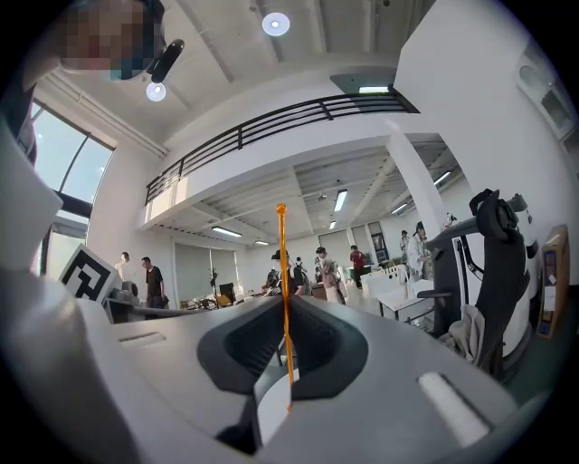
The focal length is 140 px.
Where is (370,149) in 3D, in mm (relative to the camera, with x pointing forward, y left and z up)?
(1919, -1374, 1358)

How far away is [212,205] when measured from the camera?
2721 millimetres

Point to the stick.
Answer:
(284, 298)

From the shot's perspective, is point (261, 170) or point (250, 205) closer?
point (261, 170)

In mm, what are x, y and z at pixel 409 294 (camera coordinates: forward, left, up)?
(1020, -1187, -630)

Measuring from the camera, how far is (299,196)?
8.956 feet

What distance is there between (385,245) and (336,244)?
73.48 inches

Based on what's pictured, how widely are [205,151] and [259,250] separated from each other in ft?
11.330

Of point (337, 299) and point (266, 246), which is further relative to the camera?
point (266, 246)

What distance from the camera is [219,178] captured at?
1.741 m

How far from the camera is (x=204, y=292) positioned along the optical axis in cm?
411.2

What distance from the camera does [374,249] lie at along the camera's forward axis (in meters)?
4.464

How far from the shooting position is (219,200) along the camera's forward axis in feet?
8.658

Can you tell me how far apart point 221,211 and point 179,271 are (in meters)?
2.430

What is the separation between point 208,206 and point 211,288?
3.375 metres

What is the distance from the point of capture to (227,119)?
2.496 m

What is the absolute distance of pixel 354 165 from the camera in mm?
2311

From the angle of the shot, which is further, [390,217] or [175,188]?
[390,217]
